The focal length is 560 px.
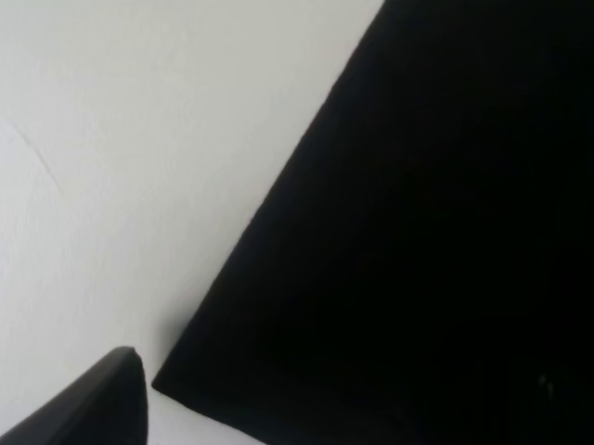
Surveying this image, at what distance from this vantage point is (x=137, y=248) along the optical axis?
137mm

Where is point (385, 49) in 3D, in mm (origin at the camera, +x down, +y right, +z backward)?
(-37, 19, -123)

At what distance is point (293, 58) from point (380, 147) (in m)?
0.03

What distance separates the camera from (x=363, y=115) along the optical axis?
12.6cm

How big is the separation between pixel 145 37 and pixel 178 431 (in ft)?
0.33

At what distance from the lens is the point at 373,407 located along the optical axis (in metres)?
0.14

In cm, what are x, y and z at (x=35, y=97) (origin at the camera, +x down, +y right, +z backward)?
(-2.7, -5.8, -12.8)

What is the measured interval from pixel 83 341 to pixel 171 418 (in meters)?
0.03

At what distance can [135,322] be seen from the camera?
142 millimetres

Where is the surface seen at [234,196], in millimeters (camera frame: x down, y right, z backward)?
(-6, -15, -133)

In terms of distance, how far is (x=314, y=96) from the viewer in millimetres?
127

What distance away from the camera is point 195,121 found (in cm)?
12.9

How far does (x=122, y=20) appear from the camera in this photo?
0.406 ft

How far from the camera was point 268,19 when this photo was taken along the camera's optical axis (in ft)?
0.40

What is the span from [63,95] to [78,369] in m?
0.07

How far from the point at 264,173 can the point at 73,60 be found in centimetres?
4.9

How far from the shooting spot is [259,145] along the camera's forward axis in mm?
130

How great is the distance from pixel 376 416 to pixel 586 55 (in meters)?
0.10
